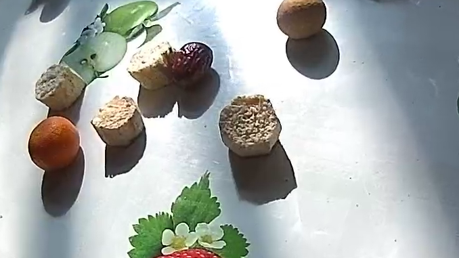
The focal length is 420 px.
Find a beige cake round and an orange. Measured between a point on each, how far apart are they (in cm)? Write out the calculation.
Beige cake round: at (248, 122), depth ~ 18.9 cm
Orange: at (53, 140), depth ~ 21.0 cm
Gap in the image plane ~ 10.9 cm
Depth gap = 21.0 - 18.9 = 2.1 cm
Straight-line distance = sqrt(gap in the image plane**2 + depth gap**2) = sqrt(10.9**2 + 2.1**2) = 11.1 cm
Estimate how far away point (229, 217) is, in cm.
18.8
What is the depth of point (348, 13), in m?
0.24
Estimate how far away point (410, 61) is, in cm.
20.9
